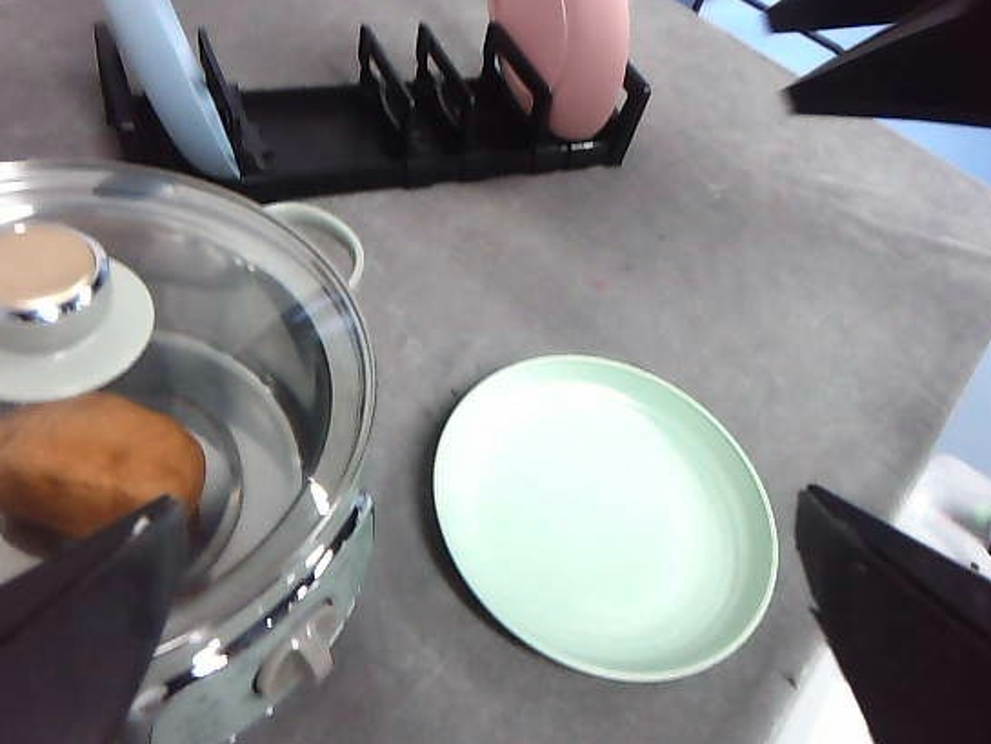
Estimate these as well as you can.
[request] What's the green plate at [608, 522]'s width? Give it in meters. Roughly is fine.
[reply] 0.20 m
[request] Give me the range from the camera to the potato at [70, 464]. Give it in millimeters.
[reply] 332 mm
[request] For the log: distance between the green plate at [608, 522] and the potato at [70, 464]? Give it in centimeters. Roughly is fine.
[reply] 29 cm
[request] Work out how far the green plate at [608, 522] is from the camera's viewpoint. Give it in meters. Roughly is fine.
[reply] 0.49 m
